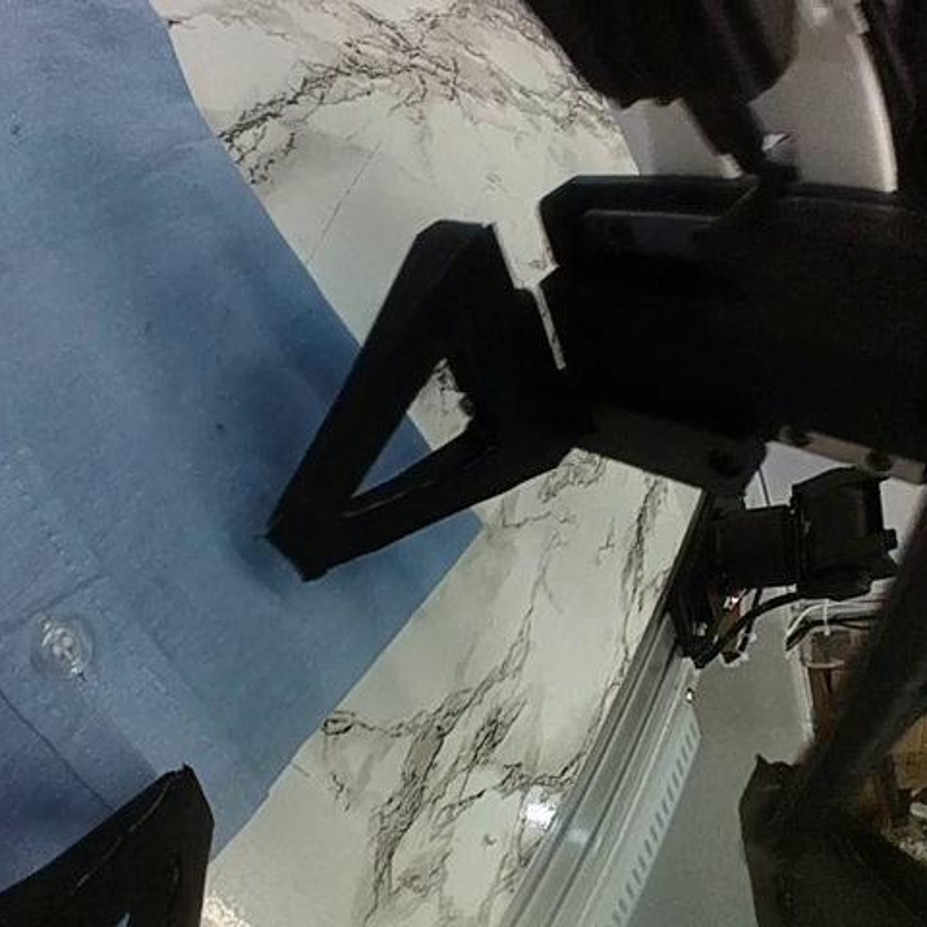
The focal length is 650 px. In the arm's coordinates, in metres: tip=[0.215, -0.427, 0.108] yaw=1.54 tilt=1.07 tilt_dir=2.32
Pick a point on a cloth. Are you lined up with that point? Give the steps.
Cloth: at (95, 362)
Spot straight below the gripper: (230, 751)
Gap right in the image ≈ -0.039 m
Gap up in the image ≈ 0.087 m
Image right, in the arm's axes = (cos(yaw), sin(yaw)) = (cos(1.54), sin(1.54)) = (0.031, 1.000)
Image up, in the arm's axes = (-sin(yaw), cos(yaw)) = (-1.000, 0.031)
Move = gap right × image right + gap up × image up = -0.039 × (0.031, 1.000) + 0.087 × (-1.000, 0.031) = (-0.088, -0.036) m
Target = tip + move = (0.215, -0.427) + (-0.088, -0.036) = (0.127, -0.463) m
Length of the move = √((-0.088)² + (-0.036)²) = 0.095 m
Lined up (within 0.02 m)? 0.095 ≥ 0.02, so no
